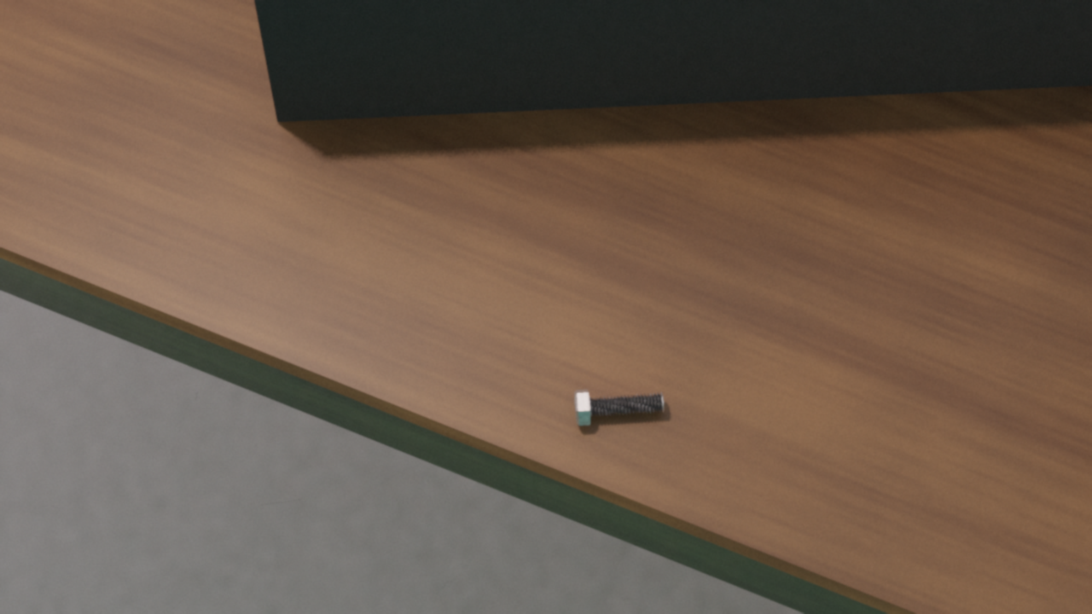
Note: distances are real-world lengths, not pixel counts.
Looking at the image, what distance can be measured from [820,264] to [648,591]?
61.3cm

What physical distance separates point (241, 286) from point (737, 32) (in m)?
0.14

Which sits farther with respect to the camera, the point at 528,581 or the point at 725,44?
the point at 528,581

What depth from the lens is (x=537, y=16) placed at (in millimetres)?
722

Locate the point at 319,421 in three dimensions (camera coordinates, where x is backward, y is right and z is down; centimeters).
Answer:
(-138.2, -10.1, 5.1)

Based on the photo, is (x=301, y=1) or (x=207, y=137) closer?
(x=301, y=1)

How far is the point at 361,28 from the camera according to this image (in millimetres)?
723

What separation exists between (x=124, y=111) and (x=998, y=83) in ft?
0.71

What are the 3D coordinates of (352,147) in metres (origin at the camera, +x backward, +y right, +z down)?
(-0.767, -0.048, -0.039)

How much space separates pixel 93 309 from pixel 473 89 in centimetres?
10.9

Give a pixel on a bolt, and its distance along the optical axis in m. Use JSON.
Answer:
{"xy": [613, 405], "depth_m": 0.736}

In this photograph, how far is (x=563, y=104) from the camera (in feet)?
2.52

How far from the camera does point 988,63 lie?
0.76m

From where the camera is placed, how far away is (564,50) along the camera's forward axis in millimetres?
739

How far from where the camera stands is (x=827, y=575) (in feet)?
2.38

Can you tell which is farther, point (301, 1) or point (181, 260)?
point (181, 260)

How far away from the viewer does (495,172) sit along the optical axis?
0.77m

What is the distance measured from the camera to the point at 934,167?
2.510 feet
